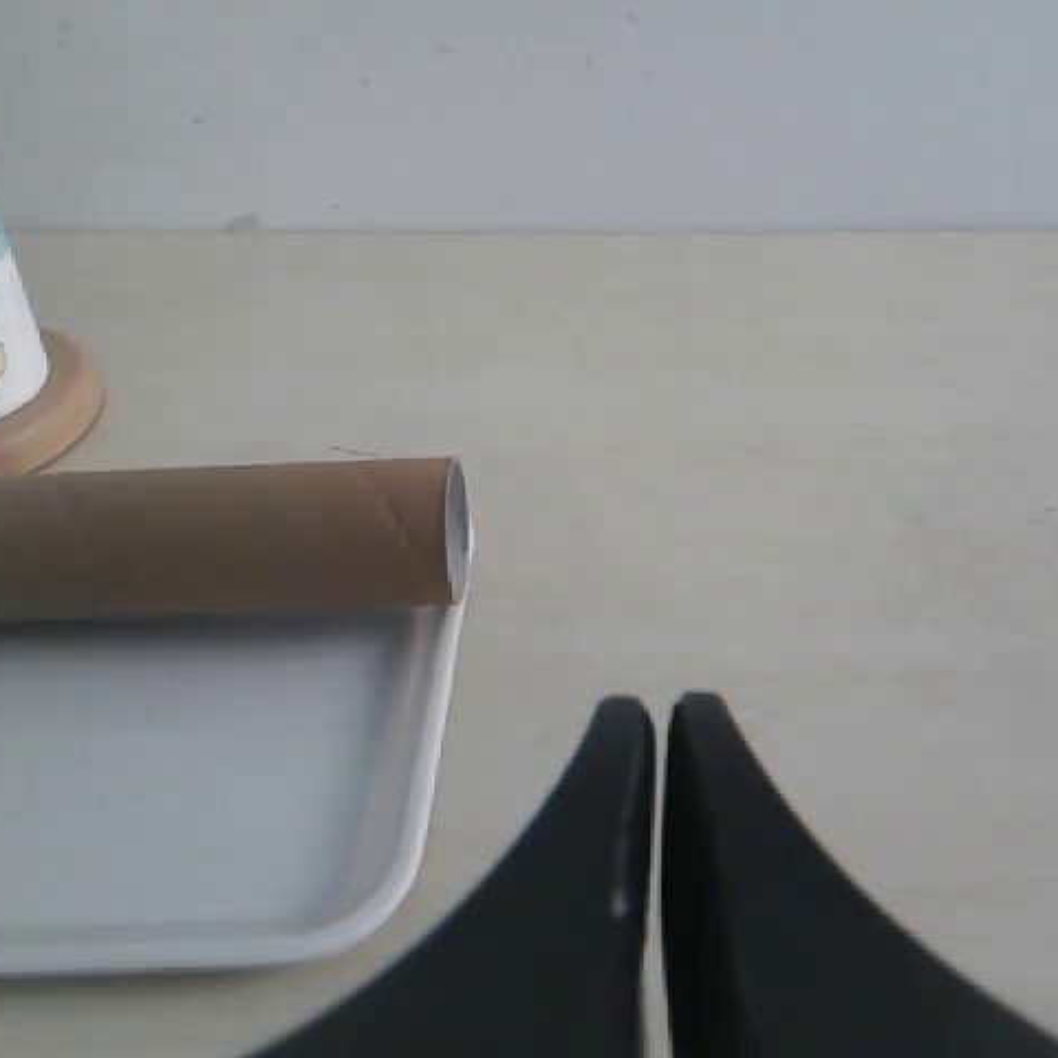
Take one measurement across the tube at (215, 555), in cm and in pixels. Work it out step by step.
Actual size ~ 4.7 cm
Edge pixels: (213, 468), (218, 614)
Size in pixels = sqrt((218 - 213)**2 + (614 - 468)**2) = 146 px
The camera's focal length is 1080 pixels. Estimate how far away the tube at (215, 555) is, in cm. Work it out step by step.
Depth = focal length * actual size / size in pixels = 1080 * 4.7 / 146 = 34.8 cm
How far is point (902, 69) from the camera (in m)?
0.606
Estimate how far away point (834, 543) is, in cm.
42.5
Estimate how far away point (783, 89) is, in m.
0.611
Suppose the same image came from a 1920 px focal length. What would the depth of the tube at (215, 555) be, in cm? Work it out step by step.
Depth = focal length * actual size / size in pixels = 1920 * 4.7 / 146 = 61.8 cm
